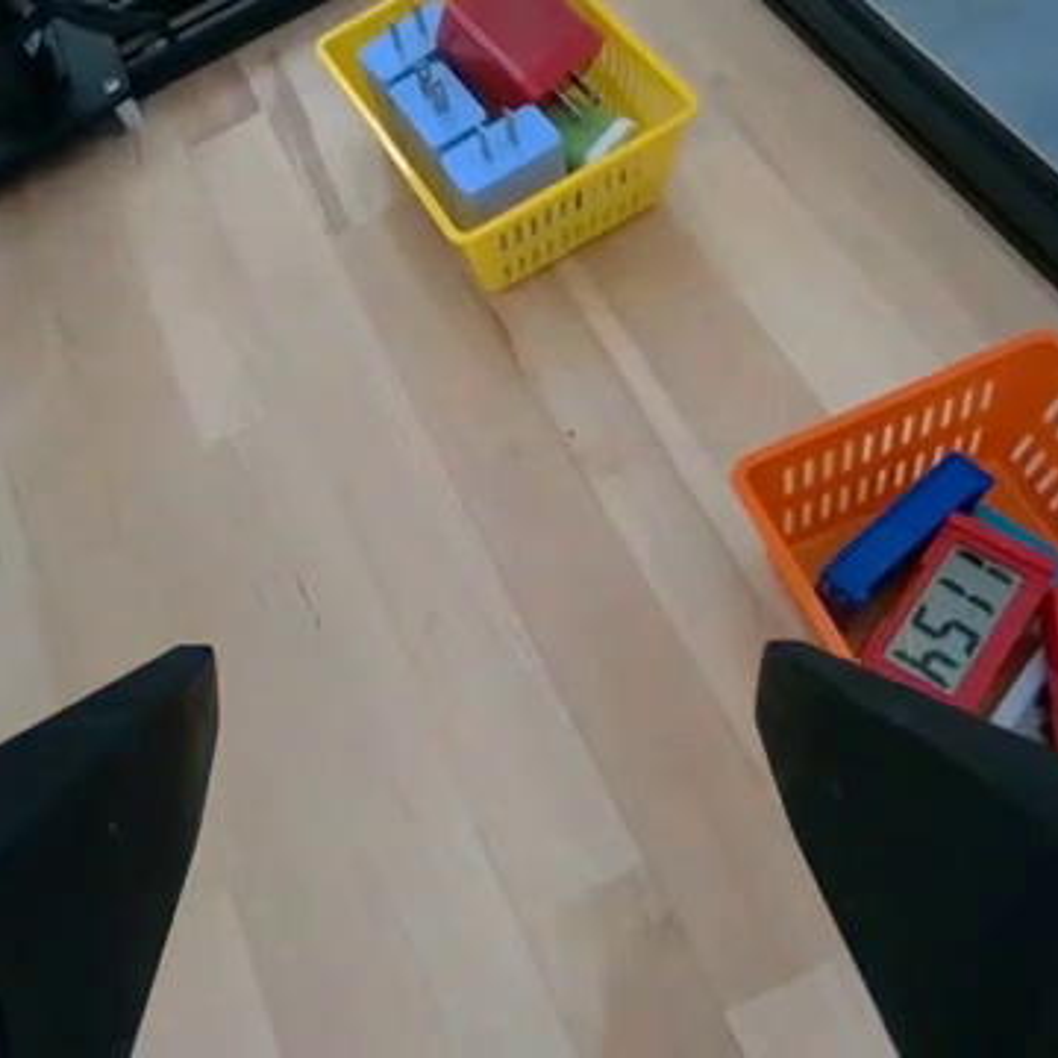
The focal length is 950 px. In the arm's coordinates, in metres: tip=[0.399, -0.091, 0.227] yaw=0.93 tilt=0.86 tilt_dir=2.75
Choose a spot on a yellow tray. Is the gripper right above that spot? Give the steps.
Yellow tray: pixel (606, 192)
Going straight down, the gripper lands at: (633, 891)
Offset right in the picture ~ 0.017 m, after correcting for the viewing angle (in raw pixels, the point is left of the landing spot)
Offset up in the picture ~ 0.270 m
Picture right, in the arm's axes = (cos(yaw), sin(yaw)) = (cos(0.93), sin(0.93)) = (0.598, 0.802)
Picture up, in the arm's axes = (-sin(yaw), cos(yaw)) = (-0.802, 0.598)
Move = offset right * picture right + offset up * picture up = 0.017 * (0.598, 0.802) + 0.270 * (-0.802, 0.598) = (-0.206, 0.175) m
Target = tip + move = (0.399, -0.091) + (-0.206, 0.175) = (0.193, 0.084) m
Length of the move = sqrt((-0.206)**2 + 0.175**2) = 0.270 m
Lined up (within 0.02 m)? 0.270 >= 0.02, so no
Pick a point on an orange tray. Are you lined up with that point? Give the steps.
Orange tray: pixel (1024, 409)
Going straight down, the gripper lands at: (633, 891)
Offset right in the picture ~ 0.144 m
Offset up in the picture ~ 0.145 m
Picture right, in the arm's axes = (cos(yaw), sin(yaw)) = (cos(0.93), sin(0.93)) = (0.598, 0.802)
Picture up, in the arm's axes = (-sin(yaw), cos(yaw)) = (-0.802, 0.598)
Move = offset right * picture right + offset up * picture up = 0.144 * (0.598, 0.802) + 0.145 * (-0.802, 0.598) = (-0.030, 0.202) m
Target = tip + move = (0.399, -0.091) + (-0.030, 0.202) = (0.369, 0.111) m
Length of the move = sqrt((-0.030)**2 + 0.202**2) = 0.204 m
Lined up (within 0.02 m)? 0.204 >= 0.02, so no
